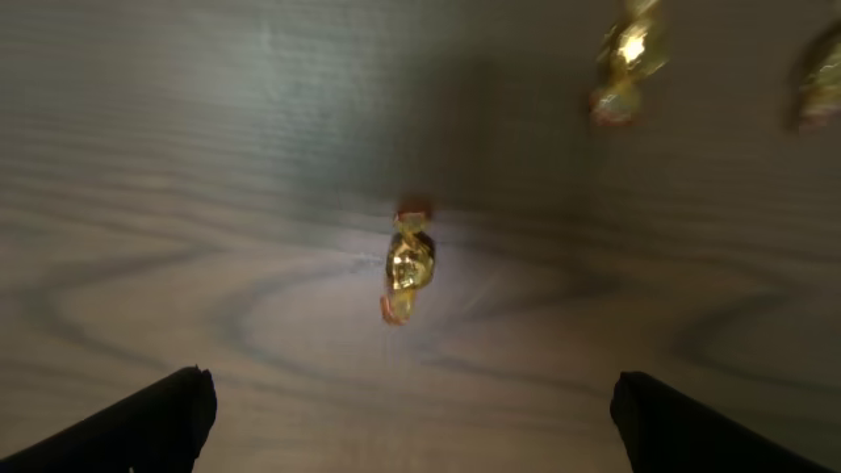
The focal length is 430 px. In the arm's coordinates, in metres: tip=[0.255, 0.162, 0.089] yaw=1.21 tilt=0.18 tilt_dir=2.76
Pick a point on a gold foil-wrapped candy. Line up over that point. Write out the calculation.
Gold foil-wrapped candy: pixel (409, 263)
Spot straight below the gripper: (421, 244)
Gap right in the picture ≈ -0.005 m
Gap up in the picture ≈ -0.008 m
Picture right, in the arm's axes = (cos(yaw), sin(yaw)) = (cos(1.21), sin(1.21)) = (0.353, 0.936)
Picture up, in the arm's axes = (-sin(yaw), cos(yaw)) = (-0.936, 0.353)
Move = gap right × picture right + gap up × picture up = -0.005 × (0.353, 0.936) + (-0.008) × (-0.936, 0.353) = (0.006, -0.008) m
New position = tip + move = (0.255, 0.162) + (0.006, -0.008) = (0.261, 0.154) m
Distance to move = √(0.006² + (-0.008)²) = 0.010 m
Already lined up (within 0.02 m)? 0.010 < 0.02, so yes
